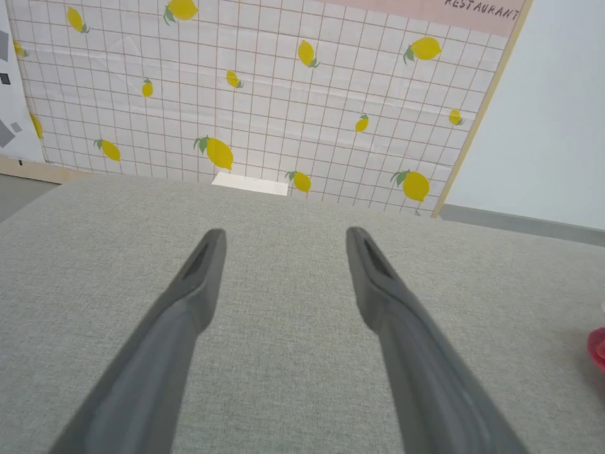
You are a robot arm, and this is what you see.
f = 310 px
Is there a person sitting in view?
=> No, nobody is in view.
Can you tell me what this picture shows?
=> Two blurry gripper fingers reach over a mostly empty grey, textured surface, with a lemon-patterned panel bearing the word "RESTAURANT" behind it and part of a red object at the right edge.
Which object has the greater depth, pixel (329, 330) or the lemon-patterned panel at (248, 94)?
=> The lemon-patterned panel at (248, 94).
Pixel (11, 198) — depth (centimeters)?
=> 88.8 cm.
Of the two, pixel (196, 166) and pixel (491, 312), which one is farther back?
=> Pixel (196, 166).
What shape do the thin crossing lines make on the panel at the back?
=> They form a grid of small squares.
